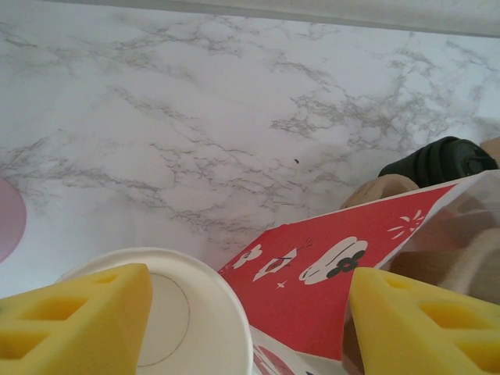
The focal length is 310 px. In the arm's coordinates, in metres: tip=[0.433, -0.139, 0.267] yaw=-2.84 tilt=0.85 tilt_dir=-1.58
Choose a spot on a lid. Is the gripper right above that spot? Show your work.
Lid: pixel (198, 328)
Spot straight below the gripper: (223, 279)
Error right in the image ≈ 0.004 m
Error up in the image ≈ -0.033 m
Image right, in the arm's axes = (cos(yaw), sin(yaw)) = (cos(-2.84), sin(-2.84)) = (-0.955, -0.297)
Image up, in the arm's axes = (-sin(yaw), cos(yaw)) = (0.297, -0.955)
Move = error right * image right + error up * image up = 0.004 * (-0.955, -0.297) + (-0.033) * (0.297, -0.955) = (-0.014, 0.030) m
Goal = tip + move = (0.433, -0.139) + (-0.014, 0.030) = (0.419, -0.109) m
Distance to move = sqrt((-0.014)^2 + 0.030^2) = 0.033 m
Lined up (within 0.02 m)? 0.033 >= 0.02, so no
